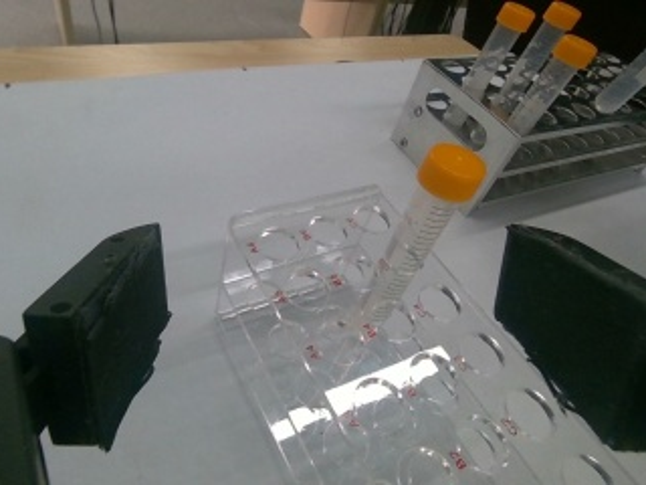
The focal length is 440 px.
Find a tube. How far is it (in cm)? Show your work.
Location: (408, 243)
Opposite edges: (372, 284), (468, 149)
Size in pixels = sqrt((468 - 372)**2 + (284 - 149)**2) = 166 px
True size ~ 6.2 cm
Depth = focal length * true size / size in pixels = 440 * 6.2 / 166 = 16.4 cm
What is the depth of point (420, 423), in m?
0.139
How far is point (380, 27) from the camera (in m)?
1.783
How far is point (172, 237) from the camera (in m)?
0.263
